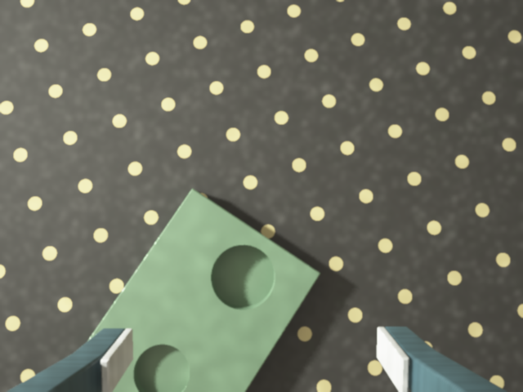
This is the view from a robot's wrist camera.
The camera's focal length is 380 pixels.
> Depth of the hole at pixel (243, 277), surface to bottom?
9 millimetres
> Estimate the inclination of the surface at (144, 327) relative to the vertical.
90 deg
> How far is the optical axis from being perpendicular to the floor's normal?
84 deg
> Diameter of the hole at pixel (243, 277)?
29 millimetres
